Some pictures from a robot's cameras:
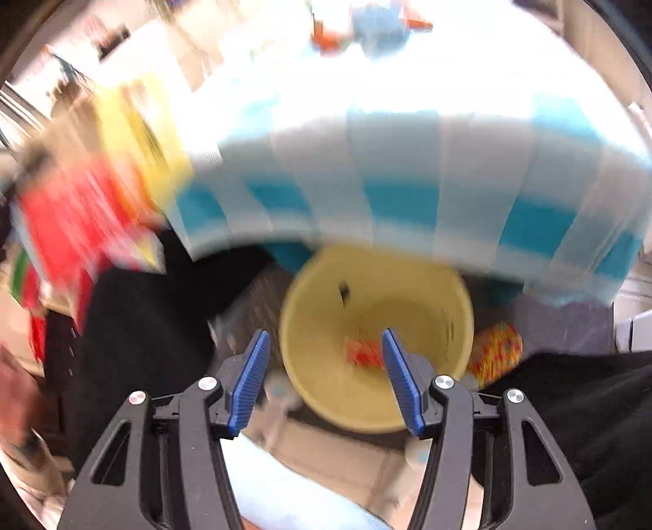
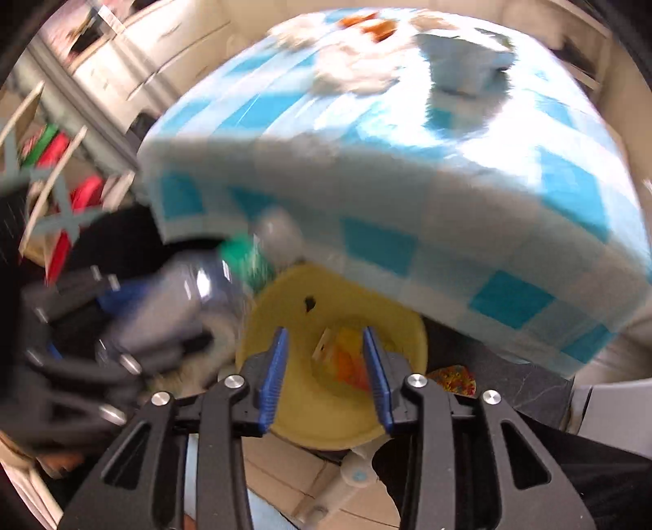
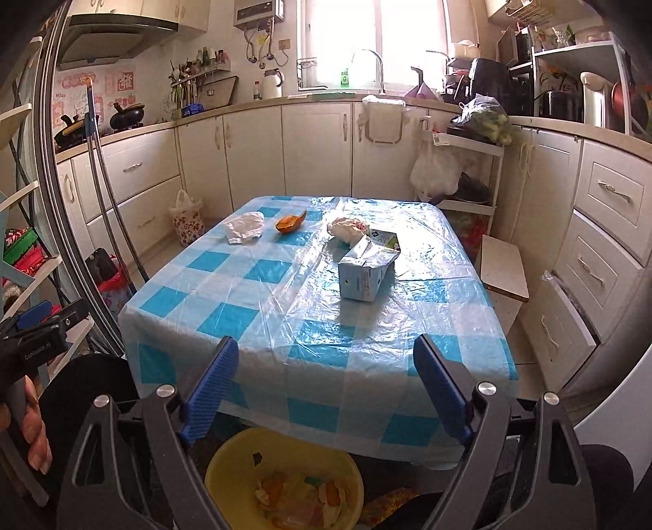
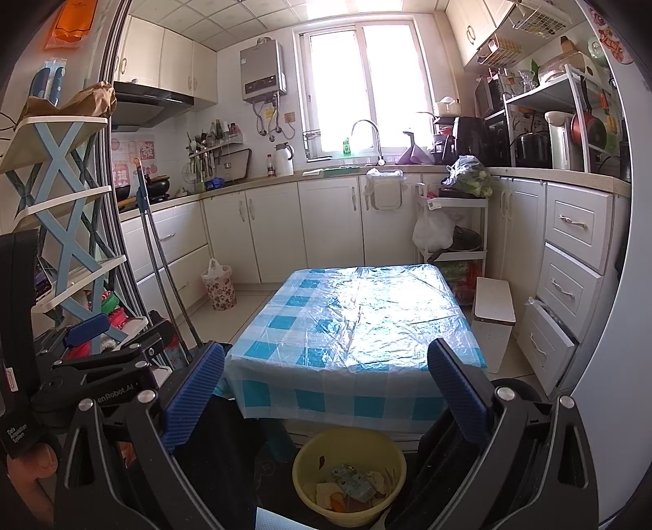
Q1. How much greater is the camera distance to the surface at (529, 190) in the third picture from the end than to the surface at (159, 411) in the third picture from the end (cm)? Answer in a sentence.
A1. The depth gap between the surface at (159, 411) in the third picture from the end and the farther surface at (529, 190) in the third picture from the end is 2.9 cm.

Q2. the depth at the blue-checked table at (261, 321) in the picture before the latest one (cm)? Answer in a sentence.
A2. Seen from the camera, the blue-checked table at (261, 321) in the picture before the latest one lies at a depth of 26.6 cm.

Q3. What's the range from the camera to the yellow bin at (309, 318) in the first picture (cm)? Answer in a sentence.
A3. The yellow bin at (309, 318) in the first picture has a depth from the camera of 31.4 cm.

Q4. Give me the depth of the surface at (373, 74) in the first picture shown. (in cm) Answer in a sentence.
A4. By my estimate, the surface at (373, 74) in the first picture shown is 10.8 cm from the camera.

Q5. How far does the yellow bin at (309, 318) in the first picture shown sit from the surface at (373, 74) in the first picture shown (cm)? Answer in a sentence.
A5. The 3D distance between the surface at (373, 74) in the first picture shown and the yellow bin at (309, 318) in the first picture shown comes to 27.2 cm.

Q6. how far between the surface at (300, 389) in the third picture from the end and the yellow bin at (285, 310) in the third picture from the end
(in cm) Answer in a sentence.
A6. Measured in 3D, the distance from the surface at (300, 389) in the third picture from the end to the yellow bin at (285, 310) in the third picture from the end is 15.3 cm.

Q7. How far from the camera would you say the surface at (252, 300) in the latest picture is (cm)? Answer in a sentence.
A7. The surface at (252, 300) in the latest picture sits 170.3 cm from the camera.

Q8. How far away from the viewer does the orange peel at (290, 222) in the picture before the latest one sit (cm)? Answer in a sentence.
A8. The z-distance from the camera to the orange peel at (290, 222) in the picture before the latest one is 46.8 cm.

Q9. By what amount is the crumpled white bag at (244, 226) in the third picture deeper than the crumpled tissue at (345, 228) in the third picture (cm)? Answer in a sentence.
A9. Relative to the camera, the crumpled white bag at (244, 226) in the third picture is deeper than the crumpled tissue at (345, 228) in the third picture by 6.6 cm.

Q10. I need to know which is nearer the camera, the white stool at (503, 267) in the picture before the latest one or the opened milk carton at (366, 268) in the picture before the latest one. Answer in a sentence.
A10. Between the opened milk carton at (366, 268) in the picture before the latest one and the white stool at (503, 267) in the picture before the latest one, the nearer to the camera turns out to be the opened milk carton.

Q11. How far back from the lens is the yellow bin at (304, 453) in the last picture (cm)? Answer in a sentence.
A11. The camera is separated from the yellow bin at (304, 453) in the last picture by 41.4 cm.

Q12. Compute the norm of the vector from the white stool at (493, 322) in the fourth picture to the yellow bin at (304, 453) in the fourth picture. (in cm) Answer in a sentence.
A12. A string stretched from the white stool at (493, 322) in the fourth picture to the yellow bin at (304, 453) in the fourth picture would measure 75.5 cm.

